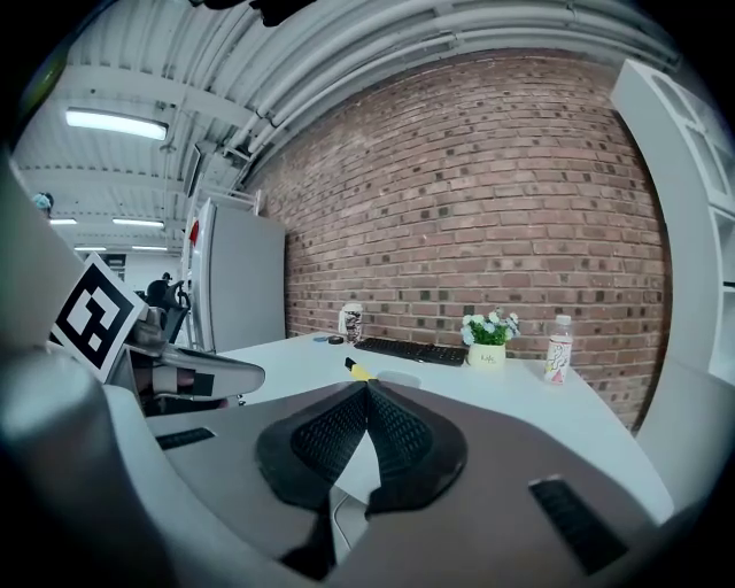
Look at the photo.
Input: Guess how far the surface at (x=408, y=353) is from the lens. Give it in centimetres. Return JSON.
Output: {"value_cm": 59.0}
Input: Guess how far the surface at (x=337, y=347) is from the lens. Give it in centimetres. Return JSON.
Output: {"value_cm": 72.5}
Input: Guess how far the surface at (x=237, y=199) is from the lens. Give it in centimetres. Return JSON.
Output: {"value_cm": 123.8}
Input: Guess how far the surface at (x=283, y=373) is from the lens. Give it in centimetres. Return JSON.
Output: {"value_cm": 47.0}
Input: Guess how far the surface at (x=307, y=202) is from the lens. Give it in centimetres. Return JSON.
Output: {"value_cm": 107.7}
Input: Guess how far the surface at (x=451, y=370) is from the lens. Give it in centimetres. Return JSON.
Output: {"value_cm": 47.2}
